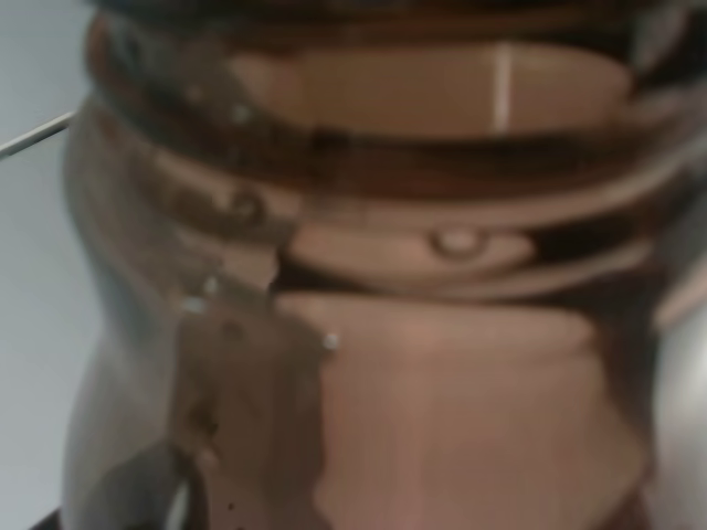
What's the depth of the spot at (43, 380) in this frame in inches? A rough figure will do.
15 inches
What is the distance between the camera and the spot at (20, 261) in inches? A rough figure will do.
16 inches
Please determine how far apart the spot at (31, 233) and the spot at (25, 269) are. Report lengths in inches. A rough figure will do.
1 inch
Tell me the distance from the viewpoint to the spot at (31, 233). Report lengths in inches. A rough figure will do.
16 inches
